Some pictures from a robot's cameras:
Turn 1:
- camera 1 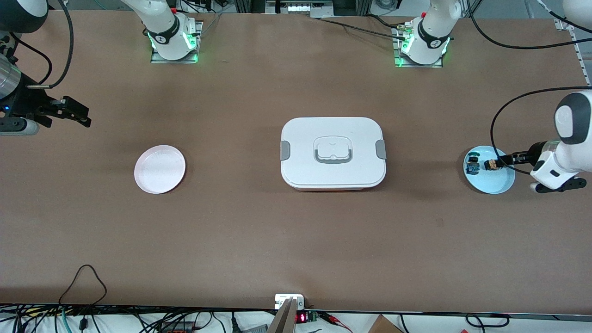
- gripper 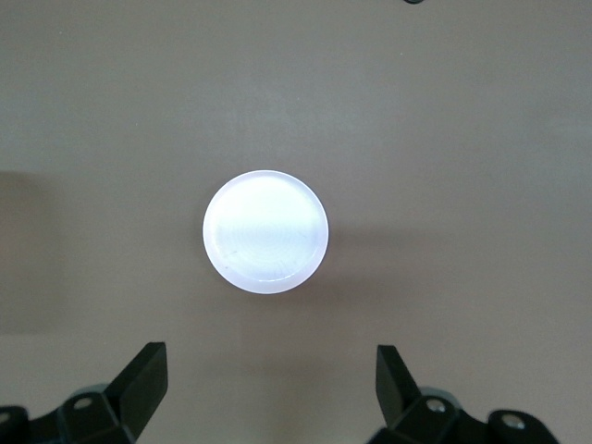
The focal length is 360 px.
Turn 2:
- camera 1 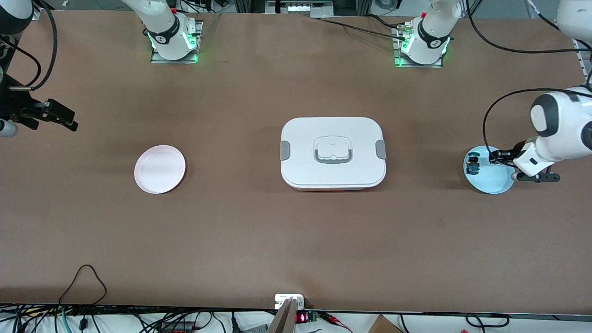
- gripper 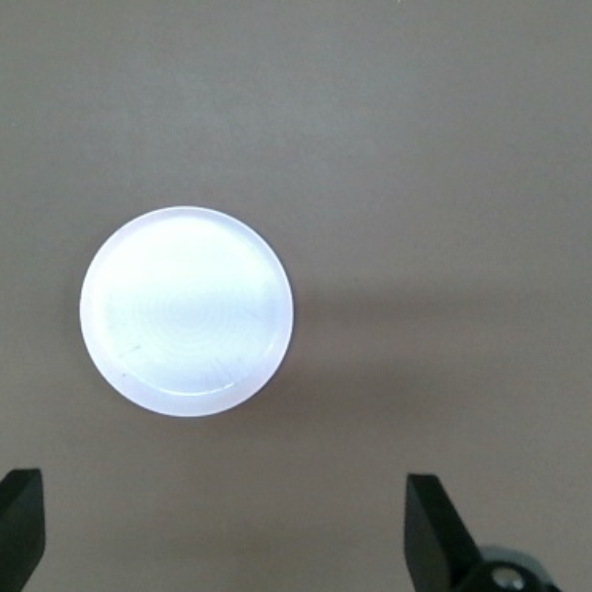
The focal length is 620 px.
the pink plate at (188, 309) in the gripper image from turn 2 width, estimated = 19 cm
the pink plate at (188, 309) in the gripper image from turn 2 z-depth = 55 cm
